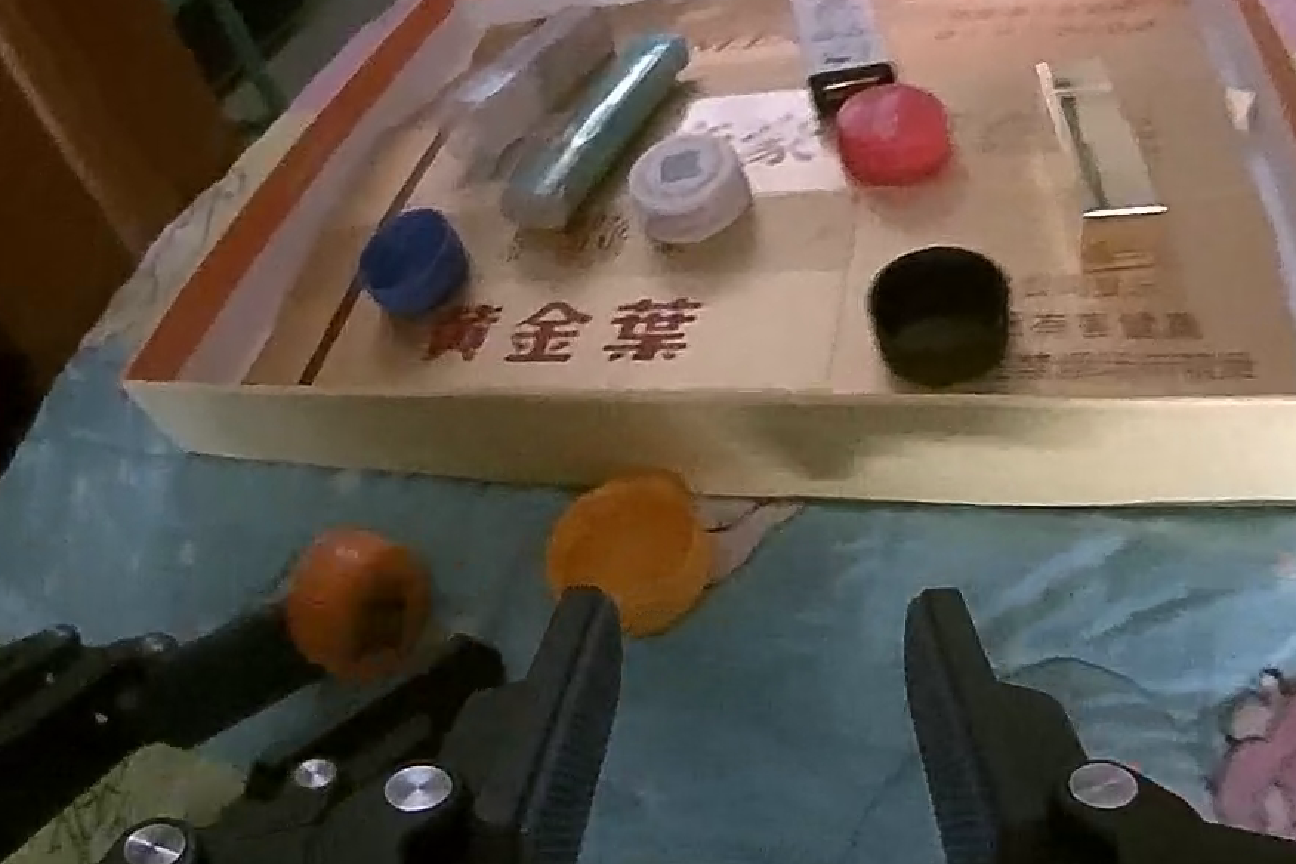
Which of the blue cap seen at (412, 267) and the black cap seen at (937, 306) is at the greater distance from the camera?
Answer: My answer is the blue cap.
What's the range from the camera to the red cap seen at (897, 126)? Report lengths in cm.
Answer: Approximately 22.2 cm.
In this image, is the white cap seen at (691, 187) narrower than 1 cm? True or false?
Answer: false
